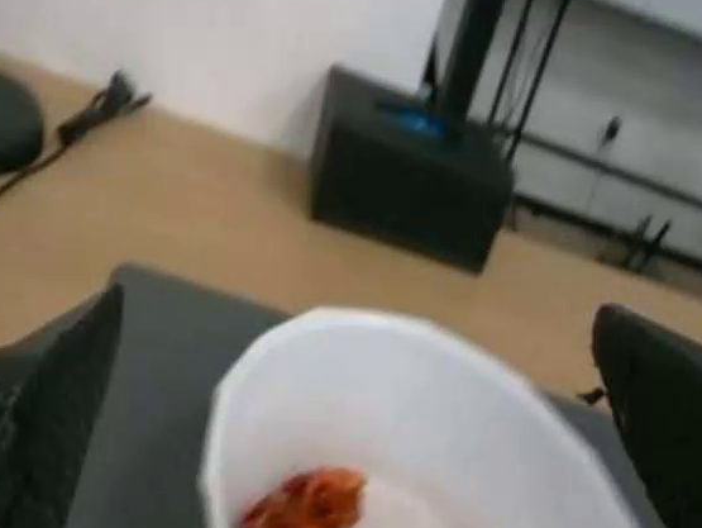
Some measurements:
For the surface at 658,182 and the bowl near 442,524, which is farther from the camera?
The surface at 658,182
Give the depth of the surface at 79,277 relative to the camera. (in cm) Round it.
Approx. 50 cm
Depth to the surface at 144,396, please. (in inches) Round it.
Approx. 17 in
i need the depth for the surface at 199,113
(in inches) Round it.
Approx. 31 in
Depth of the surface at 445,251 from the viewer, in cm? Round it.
Approx. 70 cm
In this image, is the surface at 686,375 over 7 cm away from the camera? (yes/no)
Yes
